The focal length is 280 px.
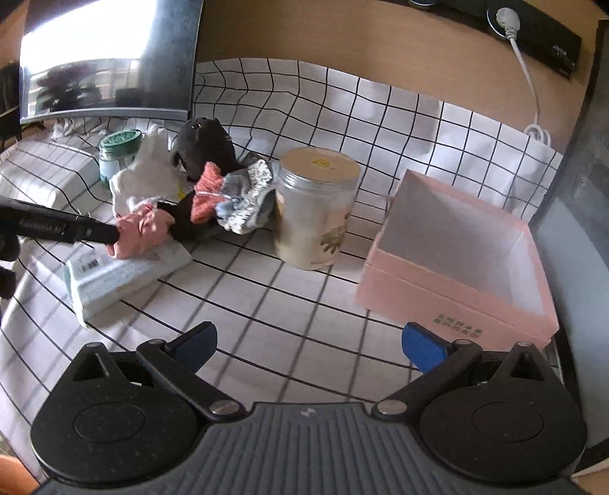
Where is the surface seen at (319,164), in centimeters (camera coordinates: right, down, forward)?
(0.8, -8.1, 23.5)

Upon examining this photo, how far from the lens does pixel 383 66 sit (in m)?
0.34

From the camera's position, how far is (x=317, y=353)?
21.8 centimetres

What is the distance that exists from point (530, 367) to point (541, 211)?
386mm

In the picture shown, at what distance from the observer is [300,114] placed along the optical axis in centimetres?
40.1

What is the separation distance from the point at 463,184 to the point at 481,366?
38.7cm

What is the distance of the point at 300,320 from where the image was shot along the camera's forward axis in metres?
0.24

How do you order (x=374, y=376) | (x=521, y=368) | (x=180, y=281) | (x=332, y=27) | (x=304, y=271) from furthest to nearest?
(x=332, y=27)
(x=304, y=271)
(x=180, y=281)
(x=374, y=376)
(x=521, y=368)

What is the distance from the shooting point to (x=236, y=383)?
190 mm

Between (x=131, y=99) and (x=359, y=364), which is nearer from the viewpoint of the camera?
(x=359, y=364)

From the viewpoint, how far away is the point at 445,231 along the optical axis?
0.36 meters

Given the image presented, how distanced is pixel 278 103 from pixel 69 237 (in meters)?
0.36

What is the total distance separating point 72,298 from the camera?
0.20 metres

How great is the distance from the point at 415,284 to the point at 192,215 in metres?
0.23

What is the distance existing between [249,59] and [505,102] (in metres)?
0.39

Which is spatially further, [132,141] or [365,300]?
[132,141]

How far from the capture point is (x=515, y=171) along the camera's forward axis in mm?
325

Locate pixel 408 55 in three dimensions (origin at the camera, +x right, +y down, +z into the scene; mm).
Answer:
(145, -295, 316)

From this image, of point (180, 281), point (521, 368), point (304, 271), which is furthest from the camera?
point (304, 271)

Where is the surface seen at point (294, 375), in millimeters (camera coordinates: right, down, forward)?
(-12, 88, 202)

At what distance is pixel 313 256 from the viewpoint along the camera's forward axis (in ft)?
0.89

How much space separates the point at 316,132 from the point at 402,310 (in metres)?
0.30

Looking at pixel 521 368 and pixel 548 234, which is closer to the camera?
pixel 521 368
